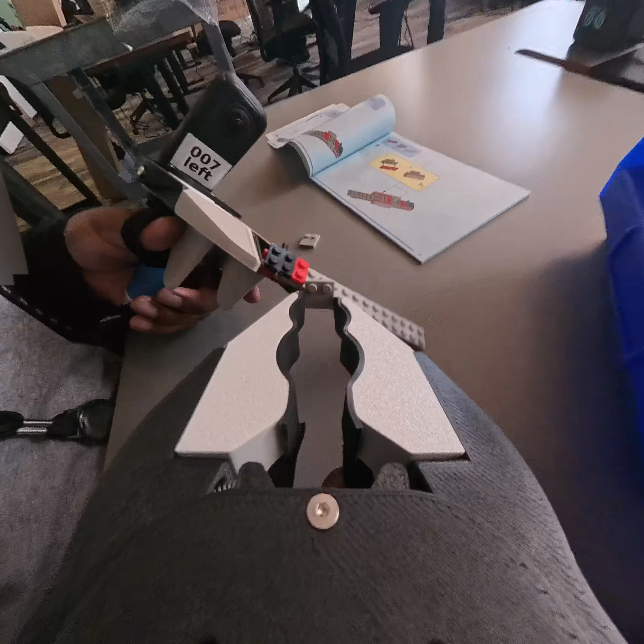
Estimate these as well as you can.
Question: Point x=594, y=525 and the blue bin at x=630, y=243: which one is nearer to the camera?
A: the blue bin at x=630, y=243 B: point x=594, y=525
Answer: B

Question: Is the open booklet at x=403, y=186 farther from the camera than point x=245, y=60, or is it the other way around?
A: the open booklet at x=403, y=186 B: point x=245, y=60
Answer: B

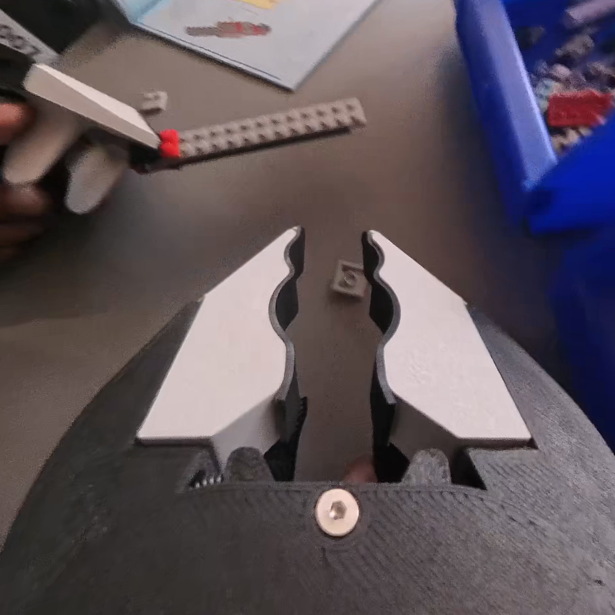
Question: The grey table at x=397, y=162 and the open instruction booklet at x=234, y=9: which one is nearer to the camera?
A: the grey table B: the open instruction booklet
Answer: A

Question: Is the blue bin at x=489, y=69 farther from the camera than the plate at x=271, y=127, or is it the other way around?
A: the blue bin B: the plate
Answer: B

